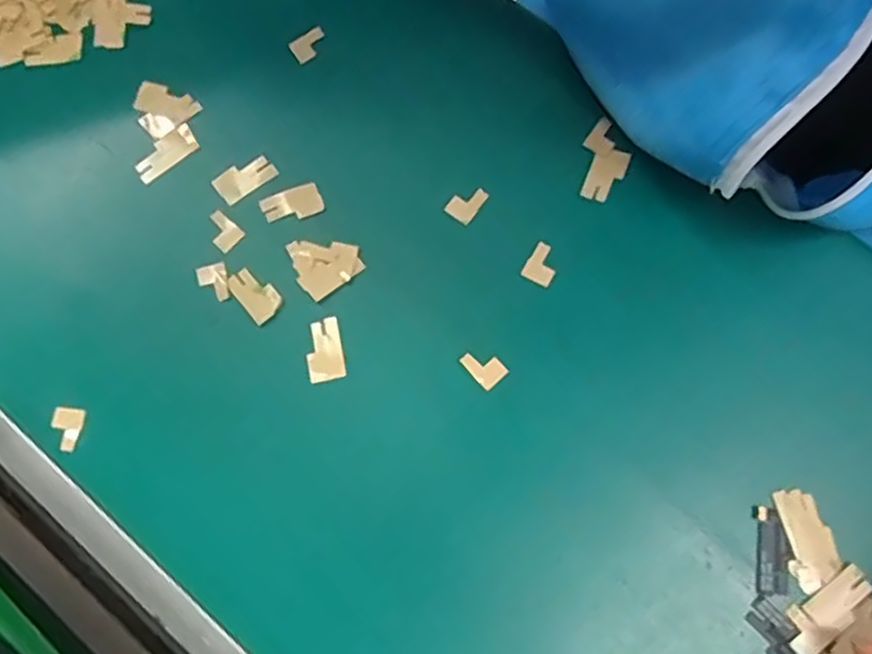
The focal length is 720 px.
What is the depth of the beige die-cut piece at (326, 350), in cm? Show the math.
Endpoints: (319, 320), (329, 381)
Real span: about 2.7 cm
Span in the image = sqrt((329 - 319)^2 + (381 - 320)^2) = 62 px
Depth = focal length * real span / span in the image = 720 * 2.7 / 62 = 31.4 cm
